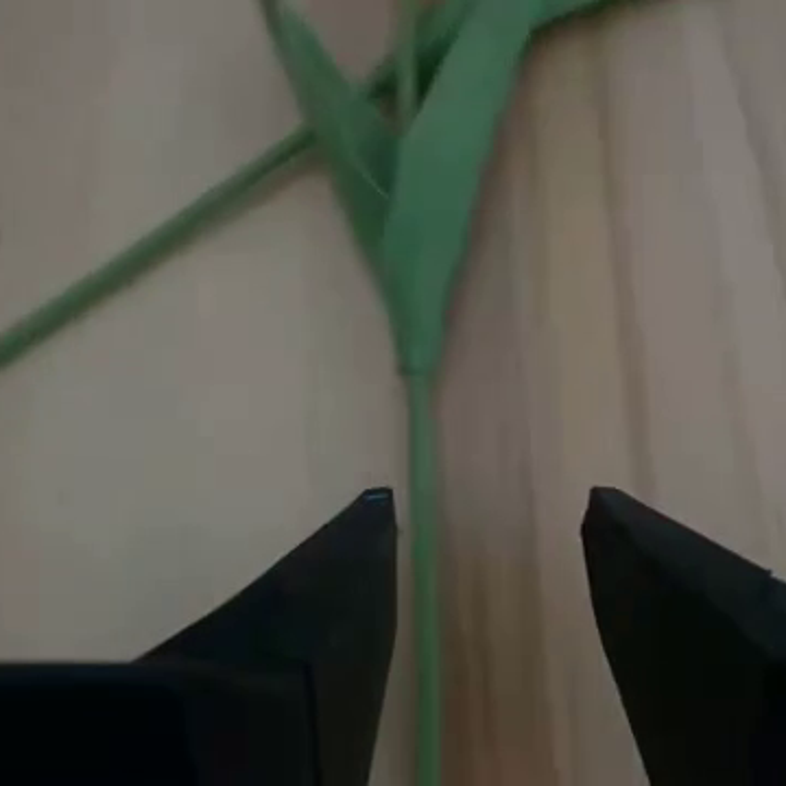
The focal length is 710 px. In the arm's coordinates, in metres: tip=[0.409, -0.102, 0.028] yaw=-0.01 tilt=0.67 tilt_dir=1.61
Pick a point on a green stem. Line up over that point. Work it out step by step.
Green stem: at (422, 503)
Where the gripper would land: (490, 538)
Gap right in the image ≈ -0.014 m
Gap up in the image ≈ 0.006 m
Image right, in the arm's axes = (cos(yaw), sin(yaw)) = (cos(-0.01), sin(-0.01)) = (1.000, -0.010)
Image up, in the arm's axes = (-sin(yaw), cos(yaw)) = (0.010, 1.000)
Move = gap right * image right + gap up * image up = -0.014 * (1.000, -0.010) + 0.006 * (0.010, 1.000) = (-0.014, 0.006) m
Target = tip + move = (0.409, -0.102) + (-0.014, 0.006) = (0.395, -0.096) m
Length of the move = sqrt((-0.014)^2 + 0.006^2) = 0.015 m
Lined up to begin with (within 0.02 m)? 0.015 < 0.02, so yes
